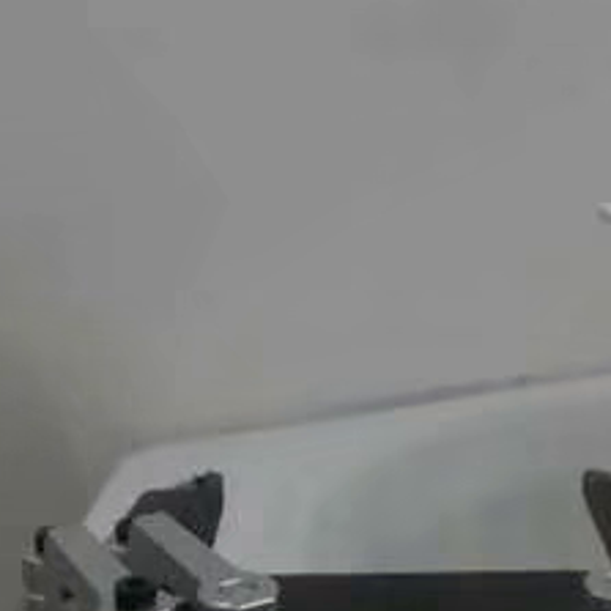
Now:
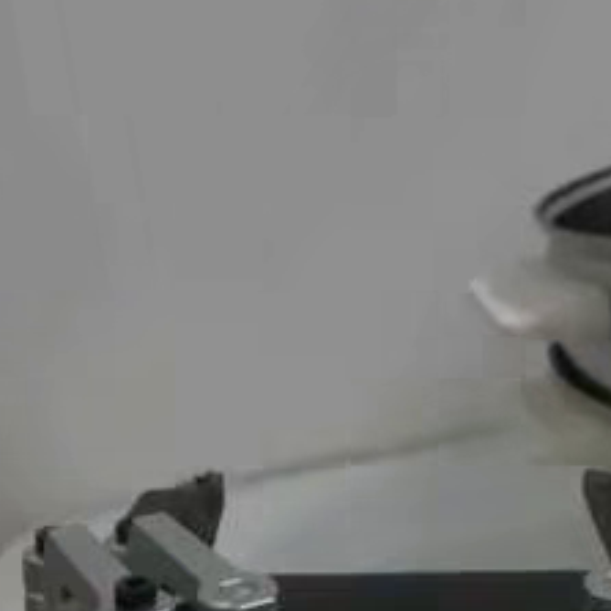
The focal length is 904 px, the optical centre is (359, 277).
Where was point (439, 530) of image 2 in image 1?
[548, 458]
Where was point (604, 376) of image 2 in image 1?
out of view
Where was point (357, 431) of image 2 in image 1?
[464, 367]
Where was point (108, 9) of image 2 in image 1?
out of view
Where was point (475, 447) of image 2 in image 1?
[581, 387]
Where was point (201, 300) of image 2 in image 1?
[318, 232]
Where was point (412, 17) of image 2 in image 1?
out of view
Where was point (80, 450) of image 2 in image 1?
[198, 373]
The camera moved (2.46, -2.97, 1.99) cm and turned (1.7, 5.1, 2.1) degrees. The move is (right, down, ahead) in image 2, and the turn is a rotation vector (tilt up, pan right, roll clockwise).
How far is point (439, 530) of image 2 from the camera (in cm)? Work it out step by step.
In image 1: (548, 458)
Lens distortion: small
Corrected for the turn = (548, 458) rotated by (-1.7, -5.1, -2.1) degrees = (473, 478)
Parallax in y = 478 - 530 = -52 px
Pixels from centre = 478 - 277 = 201 px
Depth = (focal length * move down - pixels from centre * move ahead) / parallax = (904 * (-2.97) - 201 * 1.99) / (-52) = (-2684.88 - 399.99) / (-52) = -3084.87 / (-52) = 59.3 cm
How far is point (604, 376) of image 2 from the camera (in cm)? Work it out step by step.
In image 1: out of view, so can't triangulate
Depth by eye ≈ 38.5 cm
